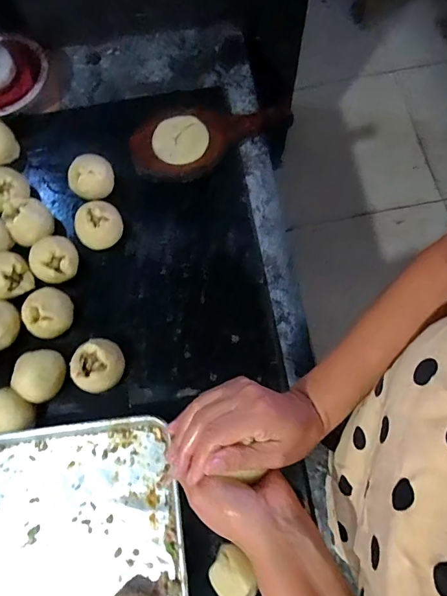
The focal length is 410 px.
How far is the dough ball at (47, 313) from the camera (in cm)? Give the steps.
Opposite edges: (20, 313), (73, 313)
True span ≈ 8.5 cm
Apparent span = 73 - 20 = 53 px
Distance from the camera = focal length · true span / apparent span = 410 · 8.5 / 53 = 65.8 cm
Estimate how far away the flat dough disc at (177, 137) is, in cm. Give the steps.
Opposite edges: (151, 140), (209, 140)
True span ≈ 10.3 cm
Apparent span = 209 - 151 = 58 px
Distance from the camera = focal length · true span / apparent span = 410 · 10.3 / 58 = 72.8 cm
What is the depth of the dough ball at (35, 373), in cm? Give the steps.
Opposite edges: (11, 376), (65, 376)
True span ≈ 8.3 cm
Apparent span = 65 - 11 = 54 px
Distance from the camera = focal length · true span / apparent span = 410 · 8.3 / 54 = 63.0 cm
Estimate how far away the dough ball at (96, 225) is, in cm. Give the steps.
Opposite edges: (98, 200), (98, 251)
True span ≈ 8.5 cm
Apparent span = 251 - 200 = 51 px
Distance from the camera = focal length · true span / apparent span = 410 · 8.5 / 51 = 68.3 cm
